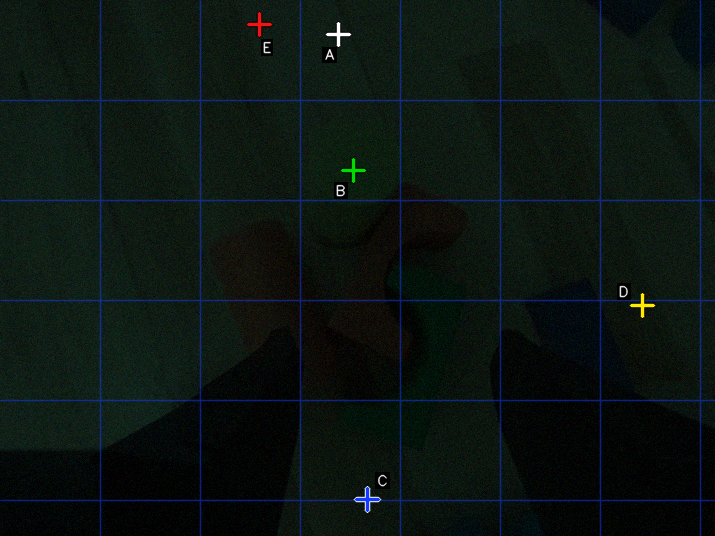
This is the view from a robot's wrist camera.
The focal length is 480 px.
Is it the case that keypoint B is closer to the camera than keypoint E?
yes
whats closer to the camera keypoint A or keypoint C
Going with keypoint C.
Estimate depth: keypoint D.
217 millimetres or so.
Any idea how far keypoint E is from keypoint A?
Estimated: 35 millimetres.
